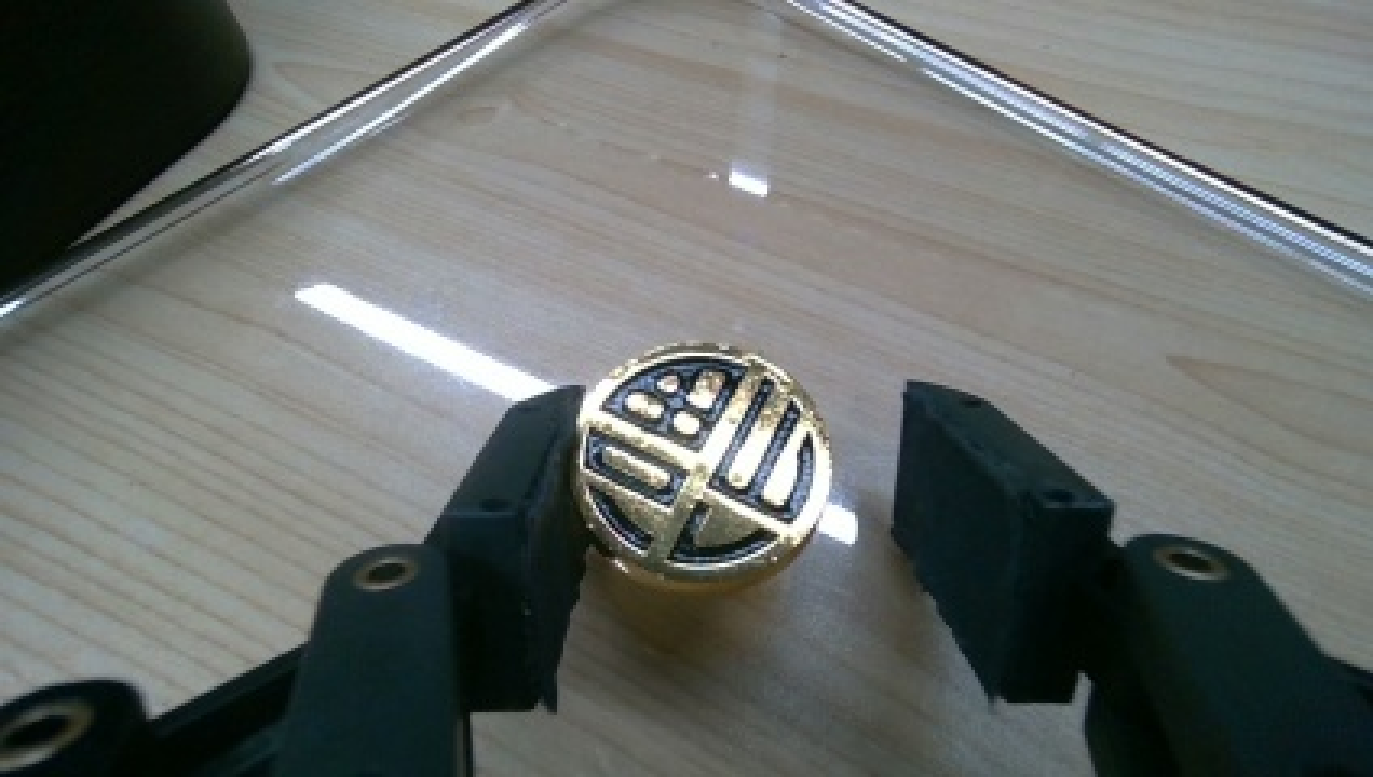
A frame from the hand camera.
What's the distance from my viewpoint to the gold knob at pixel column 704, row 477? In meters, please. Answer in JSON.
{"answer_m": 0.081}
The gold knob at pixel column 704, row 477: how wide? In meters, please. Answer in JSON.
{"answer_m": 0.030}
